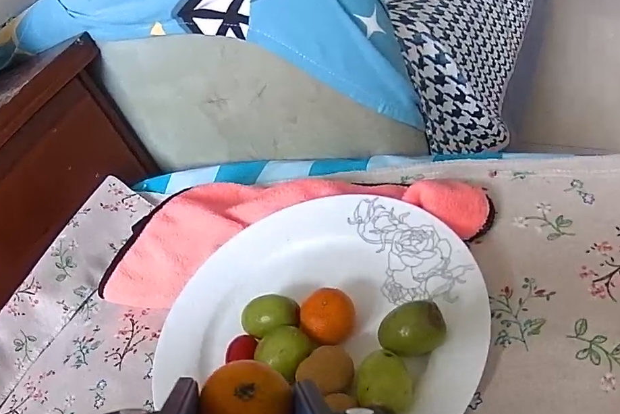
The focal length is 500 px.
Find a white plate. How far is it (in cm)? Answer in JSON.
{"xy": [382, 249], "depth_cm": 29.8}
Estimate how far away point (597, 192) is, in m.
0.262
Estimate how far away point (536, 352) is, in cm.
22.3
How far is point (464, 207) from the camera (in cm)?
28.6
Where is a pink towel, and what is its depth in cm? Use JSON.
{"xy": [195, 222], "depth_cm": 38.8}
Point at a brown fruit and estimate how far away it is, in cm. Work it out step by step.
Location: (330, 368)
Edge pixels: (307, 357), (351, 382)
Size in pixels = √((351 - 307)² + (382 - 357)²) = 51 px
Actual size ≈ 2.6 cm
Distance = focal length · actual size / size in pixels = 500 · 2.6 / 51 = 25.5 cm
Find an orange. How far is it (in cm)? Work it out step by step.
Location: (326, 317)
Edge pixels: (300, 316), (355, 316)
Size in pixels = 355 - 300 = 55 px
Actual size ≈ 3.0 cm
Distance = focal length · actual size / size in pixels = 500 · 3.0 / 55 = 27.3 cm
